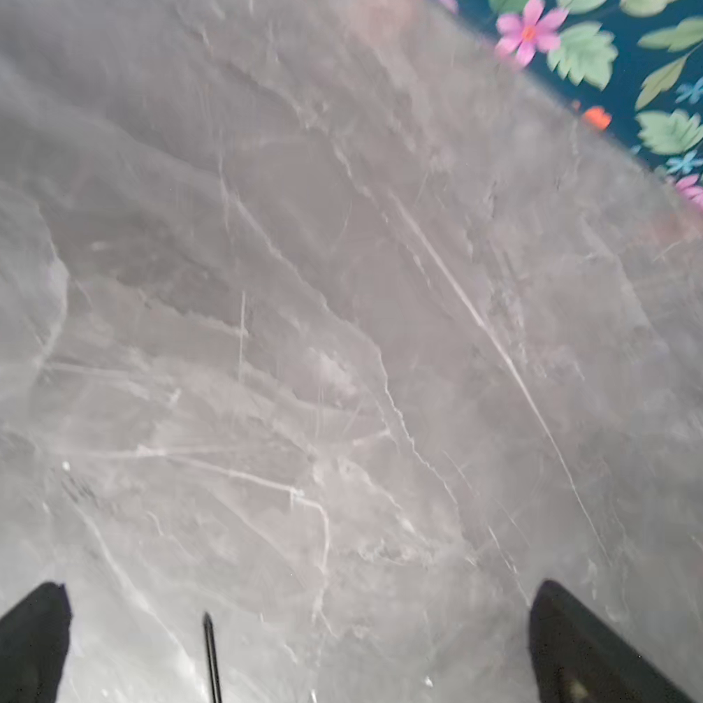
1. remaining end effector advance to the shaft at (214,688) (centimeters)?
Approximately 7.7 centimeters.
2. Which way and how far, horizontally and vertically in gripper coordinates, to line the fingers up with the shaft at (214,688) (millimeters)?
Shift 53 millimeters to the left and 174 millimeters down.
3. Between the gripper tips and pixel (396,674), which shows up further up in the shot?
The gripper tips are further up in the shot.
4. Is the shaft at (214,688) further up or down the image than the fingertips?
The shaft at (214,688) is further down in the image.
